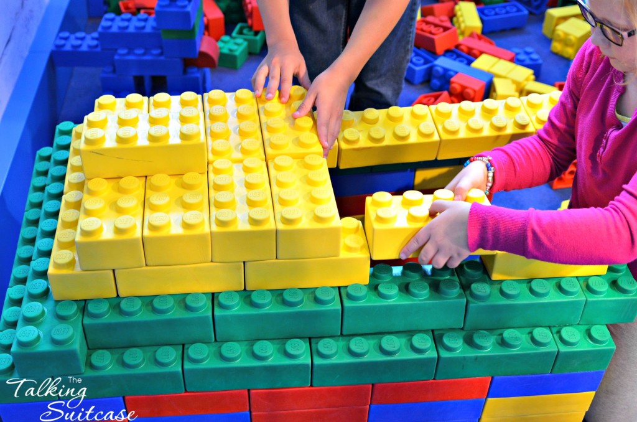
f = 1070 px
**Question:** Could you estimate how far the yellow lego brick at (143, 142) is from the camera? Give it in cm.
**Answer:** 169.1 cm

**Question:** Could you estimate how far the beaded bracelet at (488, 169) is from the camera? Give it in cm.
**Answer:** 185.6 cm

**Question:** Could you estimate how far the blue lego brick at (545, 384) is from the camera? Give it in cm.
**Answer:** 180.7 cm

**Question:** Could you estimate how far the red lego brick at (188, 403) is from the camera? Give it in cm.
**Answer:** 174.1 cm

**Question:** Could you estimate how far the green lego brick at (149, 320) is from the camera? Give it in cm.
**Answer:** 166.0 cm

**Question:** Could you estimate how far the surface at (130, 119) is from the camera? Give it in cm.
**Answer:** 172.7 cm

